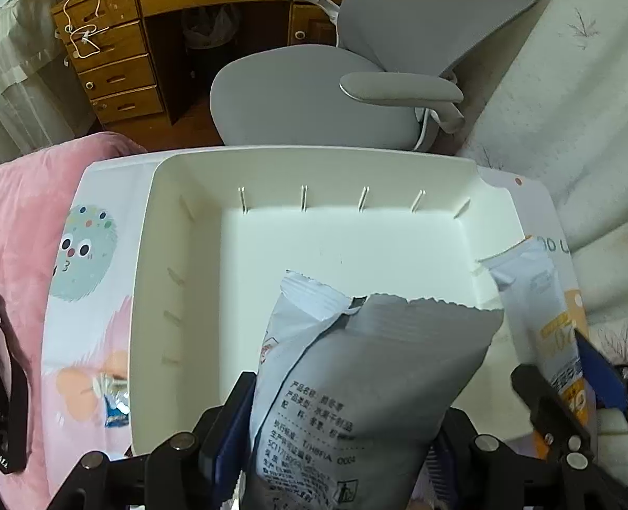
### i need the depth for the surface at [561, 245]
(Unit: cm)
Around 35.5cm.

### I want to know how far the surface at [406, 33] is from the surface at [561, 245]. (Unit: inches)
Somewhere around 20.9in.

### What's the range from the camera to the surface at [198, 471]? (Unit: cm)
The depth is 6.4cm.

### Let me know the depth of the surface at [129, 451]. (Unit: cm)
Around 20.4cm.

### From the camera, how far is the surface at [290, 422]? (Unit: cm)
About 7.0cm from the camera.

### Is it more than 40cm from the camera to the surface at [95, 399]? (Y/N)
N

